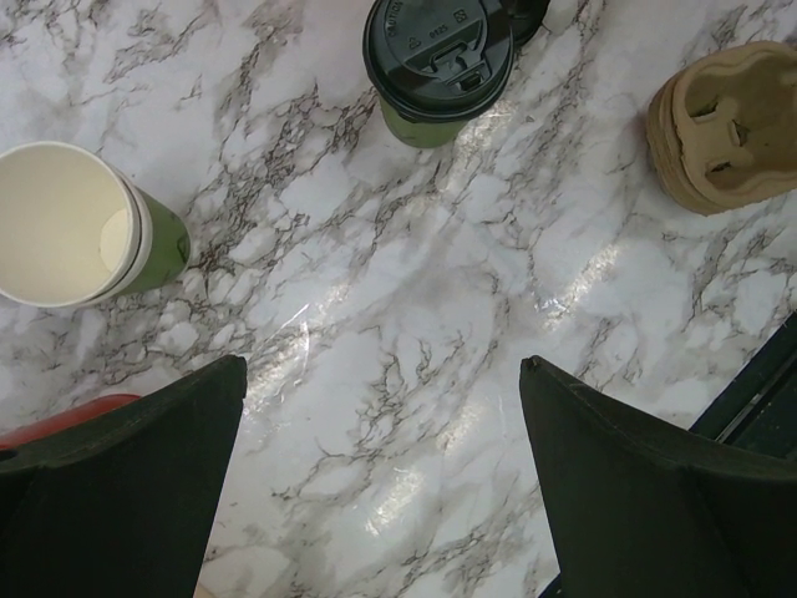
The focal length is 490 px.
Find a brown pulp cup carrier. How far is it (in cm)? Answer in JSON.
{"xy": [729, 125], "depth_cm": 37.3}
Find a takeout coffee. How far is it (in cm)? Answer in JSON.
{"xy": [436, 64], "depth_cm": 27.5}
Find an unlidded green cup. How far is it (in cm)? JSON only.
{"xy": [75, 224], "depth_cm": 31.8}
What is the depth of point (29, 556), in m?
0.065
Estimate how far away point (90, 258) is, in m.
0.345
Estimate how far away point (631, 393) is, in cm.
40.4
